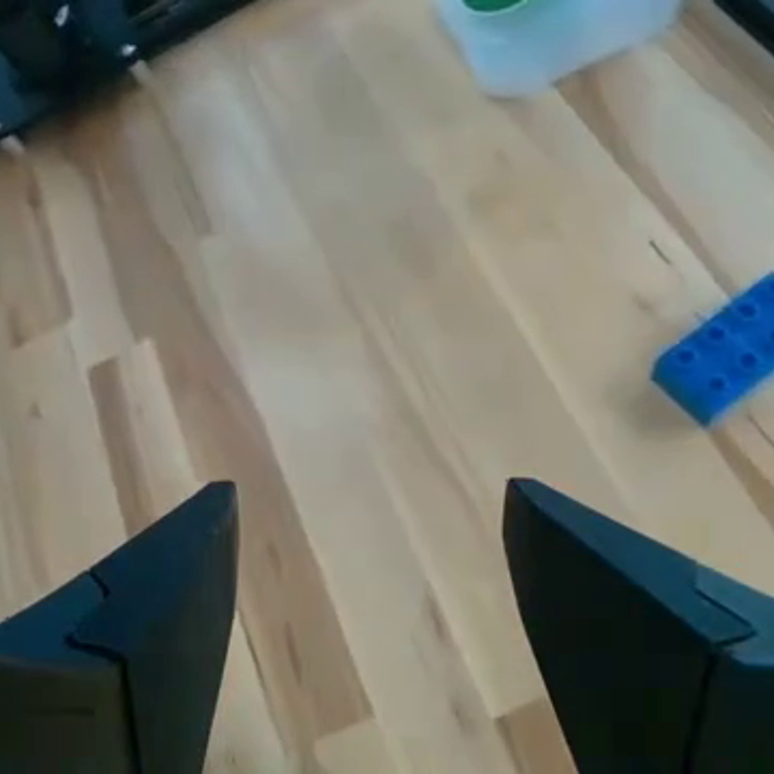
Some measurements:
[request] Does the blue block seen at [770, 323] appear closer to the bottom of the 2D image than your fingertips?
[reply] no
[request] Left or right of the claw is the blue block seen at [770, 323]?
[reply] right
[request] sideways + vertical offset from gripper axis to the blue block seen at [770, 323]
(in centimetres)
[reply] 17.9 cm right, 2.1 cm down
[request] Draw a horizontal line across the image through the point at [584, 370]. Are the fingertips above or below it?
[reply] below
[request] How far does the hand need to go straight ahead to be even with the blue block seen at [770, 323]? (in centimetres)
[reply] about 18.5 cm
